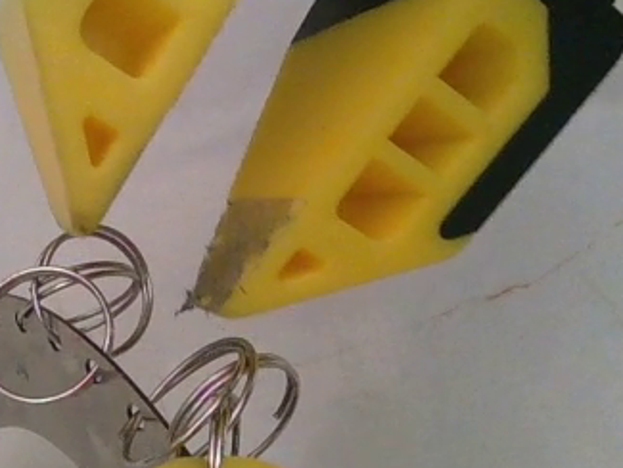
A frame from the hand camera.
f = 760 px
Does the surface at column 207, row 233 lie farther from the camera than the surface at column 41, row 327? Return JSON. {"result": true}
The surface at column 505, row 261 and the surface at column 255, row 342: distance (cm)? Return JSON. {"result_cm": 8.3}
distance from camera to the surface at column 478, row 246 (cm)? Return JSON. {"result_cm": 25.3}
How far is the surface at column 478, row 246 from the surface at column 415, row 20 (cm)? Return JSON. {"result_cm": 15.1}
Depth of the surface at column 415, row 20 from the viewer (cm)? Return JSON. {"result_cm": 11.1}
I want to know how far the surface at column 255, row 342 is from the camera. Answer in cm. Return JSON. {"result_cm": 24.2}
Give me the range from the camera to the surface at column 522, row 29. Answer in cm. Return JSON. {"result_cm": 10.8}
